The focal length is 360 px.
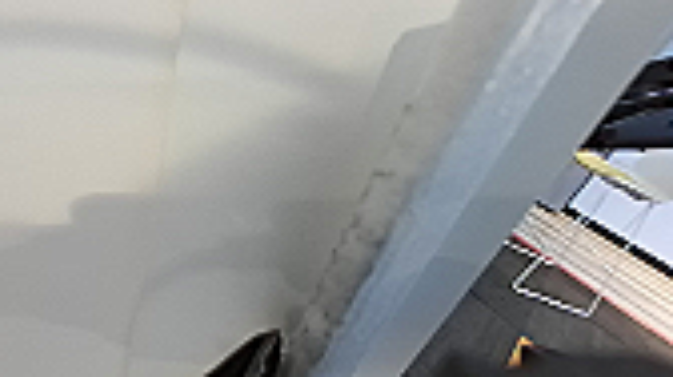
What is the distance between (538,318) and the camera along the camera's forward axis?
1.84 m

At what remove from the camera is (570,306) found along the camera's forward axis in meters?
2.07

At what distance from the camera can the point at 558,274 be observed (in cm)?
237.1

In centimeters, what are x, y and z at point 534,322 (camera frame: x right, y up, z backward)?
(102.2, -62.8, -180.0)

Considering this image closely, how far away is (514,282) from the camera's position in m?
2.07

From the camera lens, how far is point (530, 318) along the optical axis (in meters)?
1.82

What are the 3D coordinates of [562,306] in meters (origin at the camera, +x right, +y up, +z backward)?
(1.319, -0.620, -2.040)

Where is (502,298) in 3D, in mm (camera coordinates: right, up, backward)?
(900, -530, -1885)

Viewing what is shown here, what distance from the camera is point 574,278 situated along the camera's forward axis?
2417 millimetres

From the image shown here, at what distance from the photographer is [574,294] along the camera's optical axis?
2226 millimetres

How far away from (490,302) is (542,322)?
0.29 meters

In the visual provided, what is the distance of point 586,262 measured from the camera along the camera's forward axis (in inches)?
102.44

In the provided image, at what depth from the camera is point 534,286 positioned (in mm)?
2117

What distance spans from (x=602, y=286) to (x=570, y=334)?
0.86 meters
